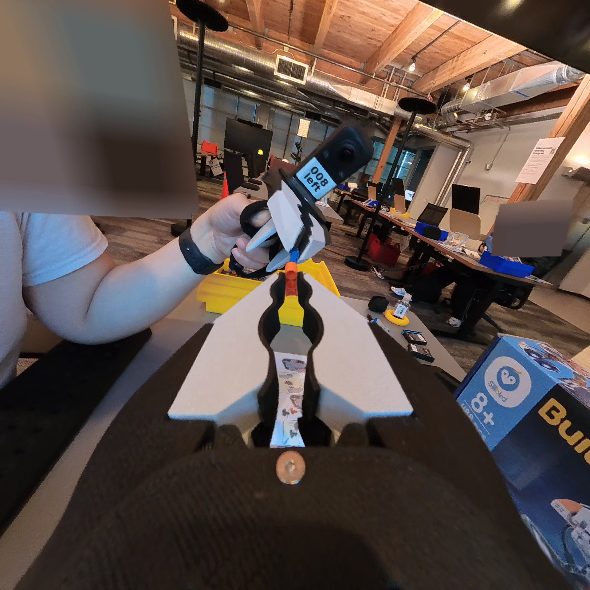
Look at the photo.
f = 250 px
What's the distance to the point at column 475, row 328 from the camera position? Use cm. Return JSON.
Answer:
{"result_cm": 263.8}
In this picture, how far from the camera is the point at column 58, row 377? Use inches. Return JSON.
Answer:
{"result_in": 12.2}
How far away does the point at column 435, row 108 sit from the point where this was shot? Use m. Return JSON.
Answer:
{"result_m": 2.572}
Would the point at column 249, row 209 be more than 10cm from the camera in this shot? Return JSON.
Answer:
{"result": true}
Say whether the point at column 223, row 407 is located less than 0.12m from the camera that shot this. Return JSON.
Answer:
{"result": true}
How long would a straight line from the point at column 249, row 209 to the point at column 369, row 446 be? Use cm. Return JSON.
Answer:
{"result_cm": 20.9}
